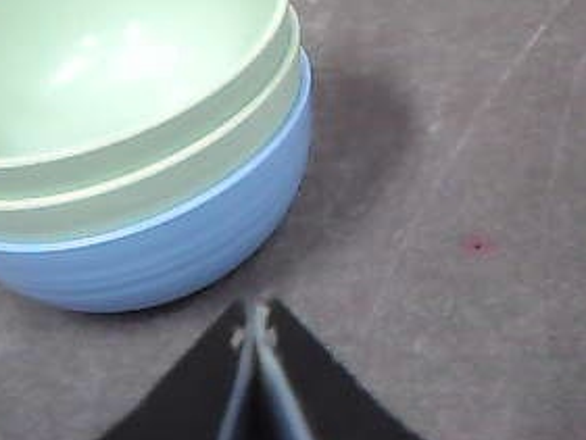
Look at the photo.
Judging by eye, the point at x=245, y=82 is 262 millimeters from the camera.
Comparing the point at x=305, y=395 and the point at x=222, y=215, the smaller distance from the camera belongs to the point at x=305, y=395.
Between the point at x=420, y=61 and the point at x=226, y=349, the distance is 301 millimeters.
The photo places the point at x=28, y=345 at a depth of 319 millimeters.
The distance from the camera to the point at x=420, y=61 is 395 millimeters.
